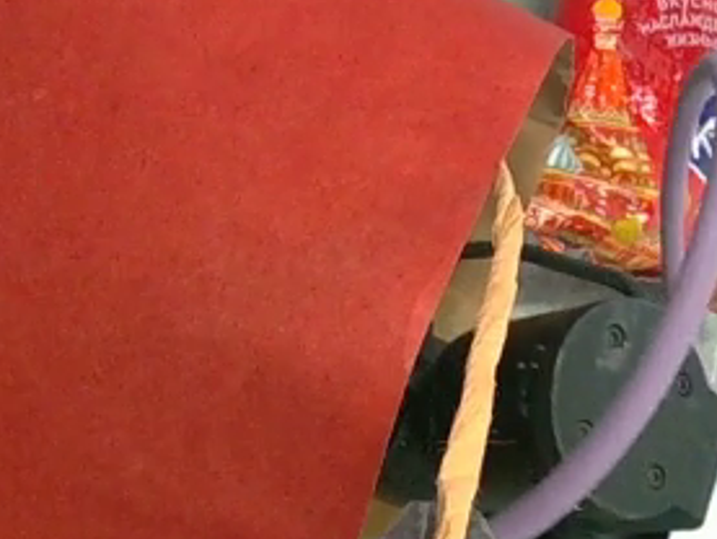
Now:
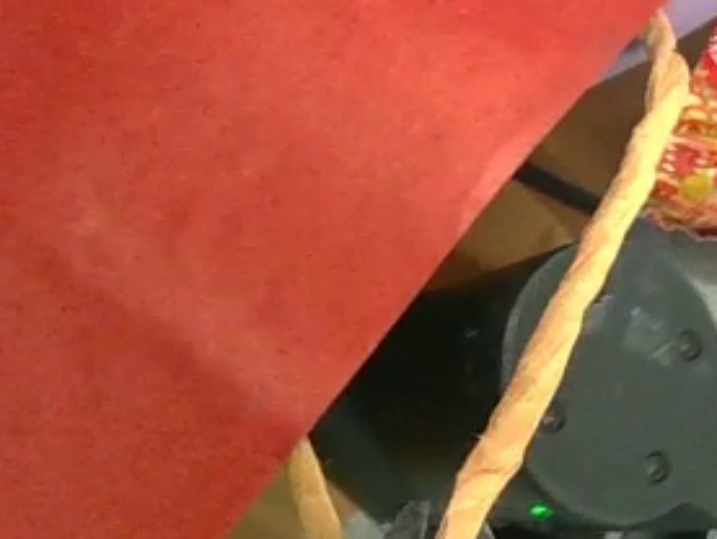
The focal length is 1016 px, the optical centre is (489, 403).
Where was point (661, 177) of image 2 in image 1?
[592, 221]
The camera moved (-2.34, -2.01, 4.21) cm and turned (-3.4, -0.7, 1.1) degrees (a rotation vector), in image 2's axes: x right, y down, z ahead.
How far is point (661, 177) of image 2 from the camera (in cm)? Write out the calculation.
Match in image 1: (592, 221)
Lens distortion: small
With the camera's turn undone = (592, 221) rotated by (3.4, 0.7, -1.1) degrees = (602, 156)
Parallax in x = 602 - 661 = -59 px
Pixels from centre = 602 - 489 = 113 px
Depth = (focal length * move right - pixels from centre * move ahead) / parallax = (1016 * (-2.34) - 113 * 4.21) / (-59) = (-2377.44 - 475.73) / (-59) = -2853.17 / (-59) = 48.4 cm
